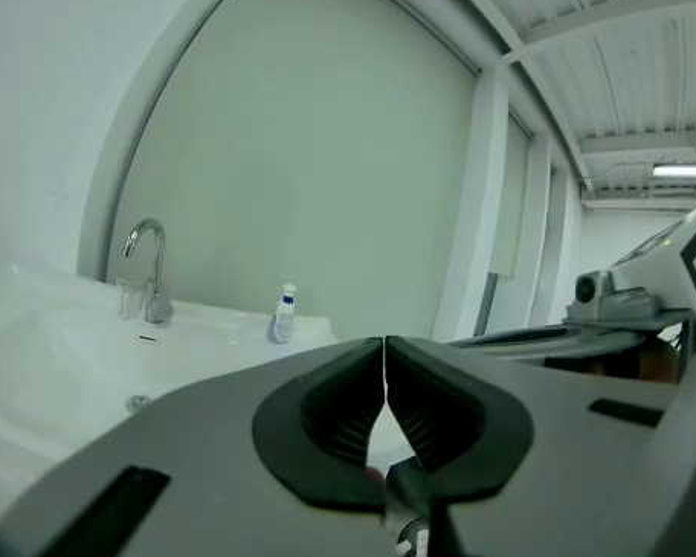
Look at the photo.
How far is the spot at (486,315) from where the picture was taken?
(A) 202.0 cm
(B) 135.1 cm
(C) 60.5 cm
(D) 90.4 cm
A

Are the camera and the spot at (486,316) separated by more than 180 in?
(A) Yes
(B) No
B

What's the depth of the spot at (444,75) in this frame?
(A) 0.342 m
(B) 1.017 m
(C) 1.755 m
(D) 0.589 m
B

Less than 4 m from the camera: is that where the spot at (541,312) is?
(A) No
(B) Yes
B

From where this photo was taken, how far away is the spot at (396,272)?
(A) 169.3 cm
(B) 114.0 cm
B

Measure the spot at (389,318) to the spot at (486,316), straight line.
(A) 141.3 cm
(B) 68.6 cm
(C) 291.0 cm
A

